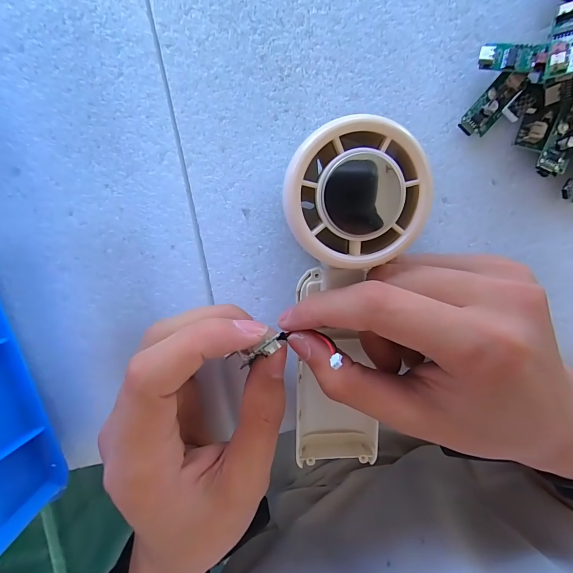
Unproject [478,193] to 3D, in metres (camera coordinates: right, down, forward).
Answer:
(0.101, -0.049, 0.179)

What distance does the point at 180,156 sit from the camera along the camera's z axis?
0.175 m

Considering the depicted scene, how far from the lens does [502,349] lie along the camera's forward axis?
0.362 ft

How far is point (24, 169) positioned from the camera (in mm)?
176

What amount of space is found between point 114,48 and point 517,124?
208 mm

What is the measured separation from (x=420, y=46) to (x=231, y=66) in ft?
0.315

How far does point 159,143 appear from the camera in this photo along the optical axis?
6.87 inches

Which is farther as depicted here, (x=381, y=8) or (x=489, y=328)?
(x=381, y=8)

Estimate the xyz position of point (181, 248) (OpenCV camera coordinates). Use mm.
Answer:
(-55, -20, 180)

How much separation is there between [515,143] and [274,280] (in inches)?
5.67

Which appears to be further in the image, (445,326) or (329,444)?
(329,444)

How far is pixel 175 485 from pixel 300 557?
0.154m

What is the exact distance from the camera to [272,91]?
0.174m

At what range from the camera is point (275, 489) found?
1.014 ft

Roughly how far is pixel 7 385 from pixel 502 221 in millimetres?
273

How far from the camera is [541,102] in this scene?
166 mm

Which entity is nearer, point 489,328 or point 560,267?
point 489,328

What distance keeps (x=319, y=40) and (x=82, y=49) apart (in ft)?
0.390

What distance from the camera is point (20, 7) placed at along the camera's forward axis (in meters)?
0.169

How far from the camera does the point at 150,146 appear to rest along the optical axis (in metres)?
0.175

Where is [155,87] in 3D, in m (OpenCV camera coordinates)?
(-0.066, -0.100, 0.172)
